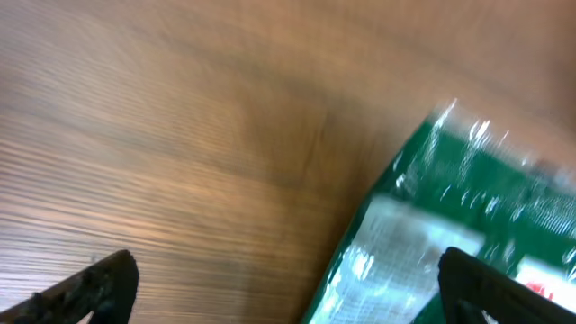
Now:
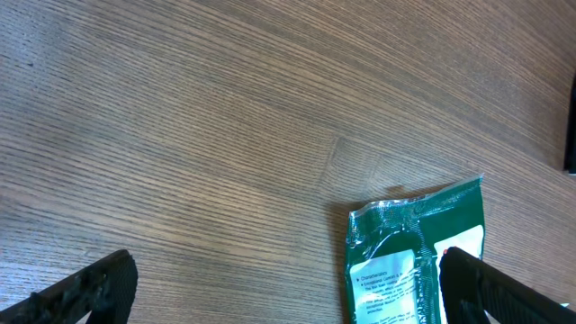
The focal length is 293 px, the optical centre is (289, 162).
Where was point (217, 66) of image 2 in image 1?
[175, 25]
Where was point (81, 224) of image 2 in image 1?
[22, 220]
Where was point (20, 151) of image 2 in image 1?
out of view
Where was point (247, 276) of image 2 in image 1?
[228, 272]
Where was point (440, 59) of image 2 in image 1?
[448, 13]
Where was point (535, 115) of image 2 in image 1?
[559, 78]
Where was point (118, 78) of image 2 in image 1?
[50, 42]
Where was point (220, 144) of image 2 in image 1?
[185, 120]
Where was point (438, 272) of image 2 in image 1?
on the gripper
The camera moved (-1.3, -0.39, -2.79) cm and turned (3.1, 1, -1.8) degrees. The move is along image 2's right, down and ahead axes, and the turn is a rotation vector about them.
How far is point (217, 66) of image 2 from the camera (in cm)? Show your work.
Same point in image 1: (175, 25)
Lens distortion: small
Without the rotation = (175, 25) rotated by (-3.1, -1, 1.8) degrees = (176, 40)
Shift in x = 176 - 217 = -41 px
Pixels from centre = 176 - 289 = -113 px
Depth = (focal length * move right - pixels from centre * move ahead) / shift = (293 * (-1.3) - (-113) * (-2.79)) / (-41) = (-380.9 - 315.27) / (-41) = -696.17 / (-41) = 17.0 cm
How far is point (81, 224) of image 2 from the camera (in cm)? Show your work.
Same point in image 1: (22, 220)
Lens distortion: small
Without the rotation = (22, 220) rotated by (-3.1, -1, 1.8) degrees = (7, 229)
Shift in x = 7 - 81 = -74 px
Pixels from centre = 7 - 289 = -282 px
Depth = (focal length * move right - pixels from centre * move ahead) / shift = (293 * (-1.3) - (-282) * (-2.79)) / (-74) = (-380.9 - 786.78) / (-74) = -1167.68 / (-74) = 15.8 cm
